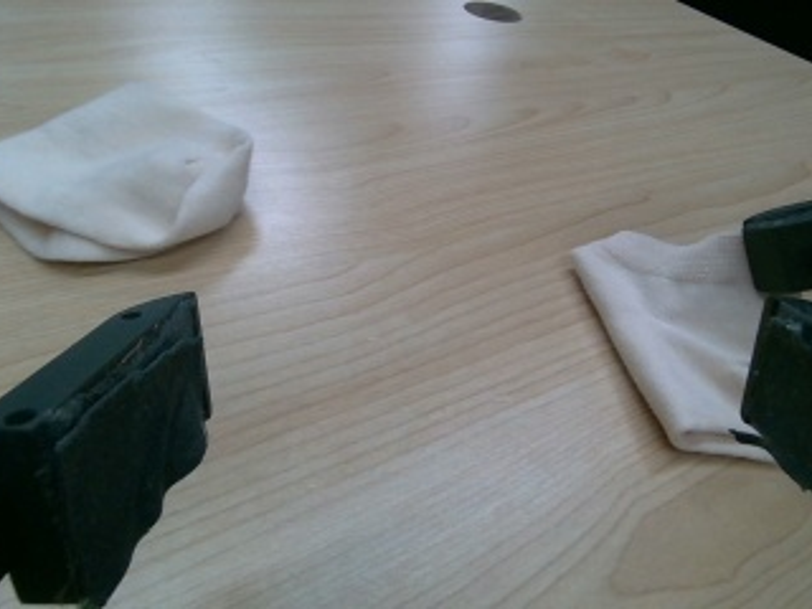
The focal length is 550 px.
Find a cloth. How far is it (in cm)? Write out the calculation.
Pixel: (115, 183)
Edge pixels: (7, 229), (236, 128)
Apparent size = √((236 − 7)² + (229 − 128)²) = 250 px
True size ≈ 8.8 cm
Distance from the camera = focal length × true size ÷ apparent size = 550 × 8.8 ÷ 250 = 19.4 cm
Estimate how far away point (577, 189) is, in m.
0.27
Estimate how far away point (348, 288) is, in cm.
19.5
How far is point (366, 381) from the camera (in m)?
0.17
